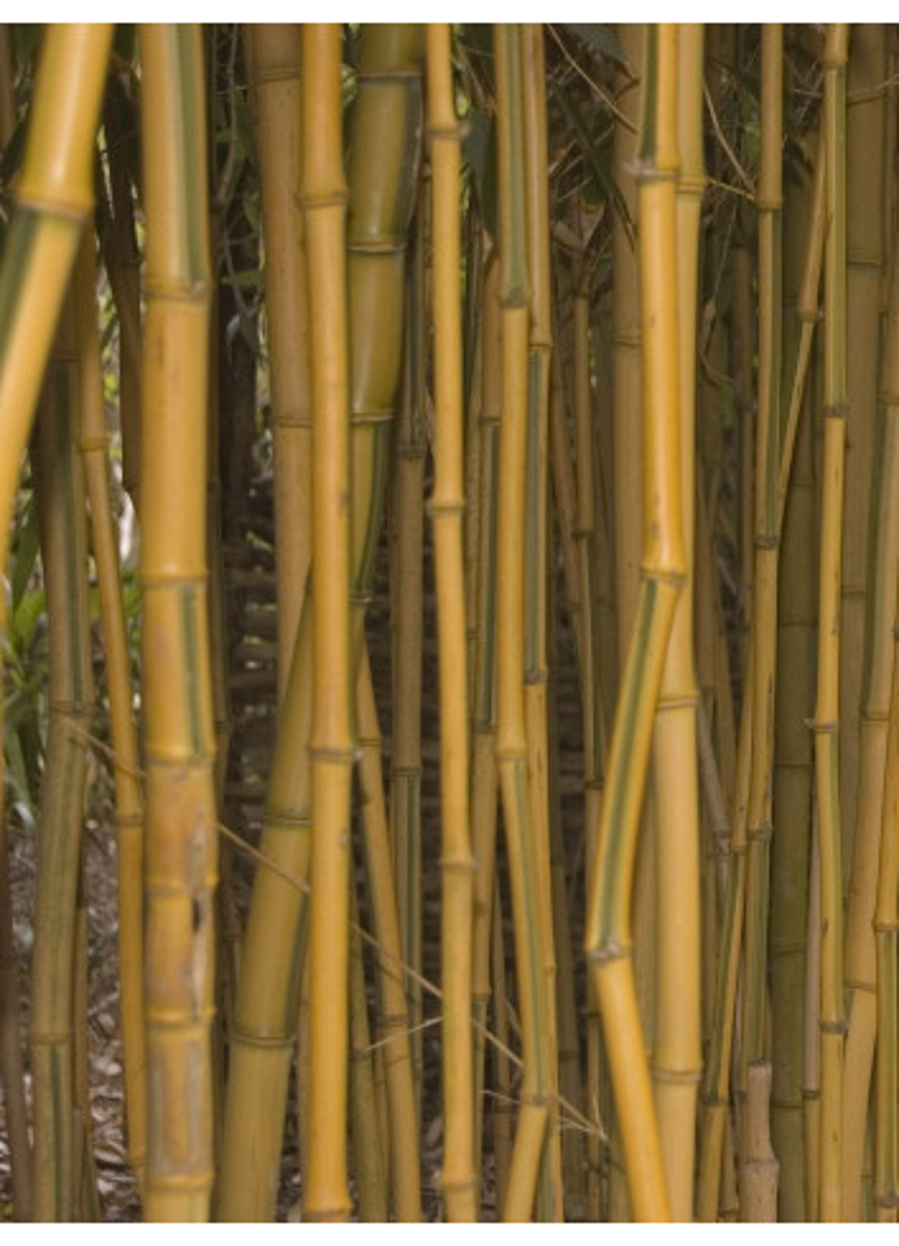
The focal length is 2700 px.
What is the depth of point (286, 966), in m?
1.996
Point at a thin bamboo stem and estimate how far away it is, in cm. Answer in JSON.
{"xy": [182, 638], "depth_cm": 170.0}
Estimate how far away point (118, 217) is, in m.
2.541
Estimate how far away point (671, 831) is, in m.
1.792
